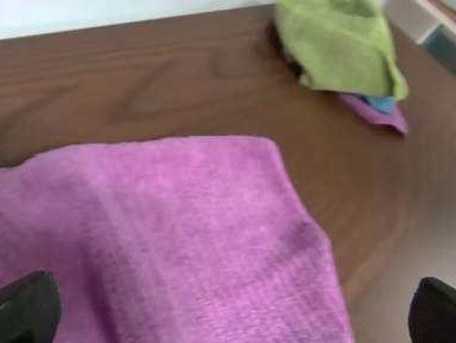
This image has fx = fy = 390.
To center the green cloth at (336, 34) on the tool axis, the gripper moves one hundred twenty-two millimetres right and three millimetres up.
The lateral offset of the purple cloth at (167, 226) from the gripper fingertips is forty-six millimetres left.
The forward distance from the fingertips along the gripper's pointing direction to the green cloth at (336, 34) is four hundred one millimetres.
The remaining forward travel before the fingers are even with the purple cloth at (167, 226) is one hundred fifty-three millimetres.
